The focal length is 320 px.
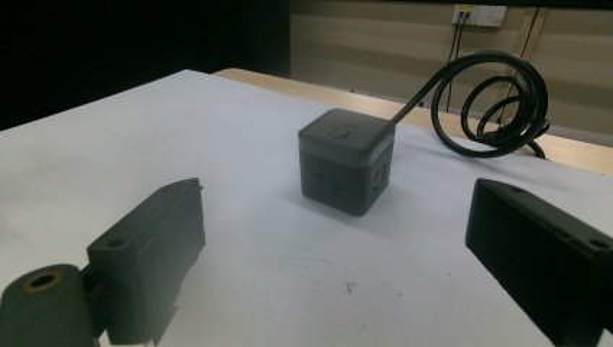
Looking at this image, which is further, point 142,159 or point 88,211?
point 142,159

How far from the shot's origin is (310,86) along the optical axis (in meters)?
0.536

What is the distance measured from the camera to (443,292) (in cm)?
18.4

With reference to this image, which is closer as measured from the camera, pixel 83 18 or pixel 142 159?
pixel 142 159

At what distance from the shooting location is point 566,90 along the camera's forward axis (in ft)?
3.692

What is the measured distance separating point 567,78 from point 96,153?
142.5 centimetres

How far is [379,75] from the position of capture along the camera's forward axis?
1490 millimetres

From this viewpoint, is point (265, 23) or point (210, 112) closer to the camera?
point (210, 112)

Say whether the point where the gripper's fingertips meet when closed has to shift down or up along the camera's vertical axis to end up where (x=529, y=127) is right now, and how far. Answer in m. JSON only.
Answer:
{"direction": "up", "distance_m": 0.043}

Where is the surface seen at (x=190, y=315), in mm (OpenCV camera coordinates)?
(-66, 82, 179)

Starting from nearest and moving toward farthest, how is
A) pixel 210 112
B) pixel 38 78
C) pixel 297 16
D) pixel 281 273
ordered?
1. pixel 281 273
2. pixel 210 112
3. pixel 38 78
4. pixel 297 16

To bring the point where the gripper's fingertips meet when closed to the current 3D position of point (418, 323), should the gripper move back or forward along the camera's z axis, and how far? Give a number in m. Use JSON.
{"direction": "forward", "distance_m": 0.057}

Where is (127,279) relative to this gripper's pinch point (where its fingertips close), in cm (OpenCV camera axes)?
(-3.9, 1.1, -6.0)

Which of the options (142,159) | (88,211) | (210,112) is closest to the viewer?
(88,211)

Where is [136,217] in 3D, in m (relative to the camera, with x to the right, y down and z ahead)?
(-0.033, 0.009, 0.061)

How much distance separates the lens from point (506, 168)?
0.283 metres

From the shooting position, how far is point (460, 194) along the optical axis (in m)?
0.256

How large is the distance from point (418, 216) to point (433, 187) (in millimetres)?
42

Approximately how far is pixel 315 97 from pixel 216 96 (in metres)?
0.150

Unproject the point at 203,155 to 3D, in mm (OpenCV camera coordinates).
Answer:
(-106, -18, 324)

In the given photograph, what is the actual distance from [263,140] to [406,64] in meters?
1.241

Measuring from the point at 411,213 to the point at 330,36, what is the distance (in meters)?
1.476

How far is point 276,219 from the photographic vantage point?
9.52 inches

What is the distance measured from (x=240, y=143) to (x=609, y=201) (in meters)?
0.323

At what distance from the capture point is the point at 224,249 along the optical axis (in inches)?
8.63

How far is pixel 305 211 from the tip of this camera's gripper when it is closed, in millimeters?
136

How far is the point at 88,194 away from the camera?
0.910ft
